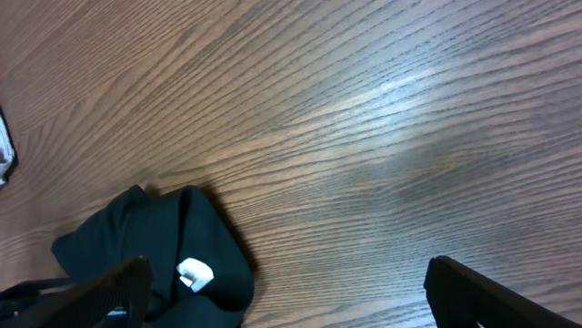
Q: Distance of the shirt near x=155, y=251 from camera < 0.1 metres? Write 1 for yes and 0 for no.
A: 0
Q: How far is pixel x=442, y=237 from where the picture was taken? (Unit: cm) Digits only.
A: 21.6
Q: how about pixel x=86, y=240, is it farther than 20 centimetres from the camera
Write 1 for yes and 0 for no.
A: 1
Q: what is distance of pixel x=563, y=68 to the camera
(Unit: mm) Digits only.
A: 179
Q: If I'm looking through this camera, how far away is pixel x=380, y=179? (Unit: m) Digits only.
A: 0.228
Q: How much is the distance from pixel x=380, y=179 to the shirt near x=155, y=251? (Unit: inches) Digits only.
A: 8.5
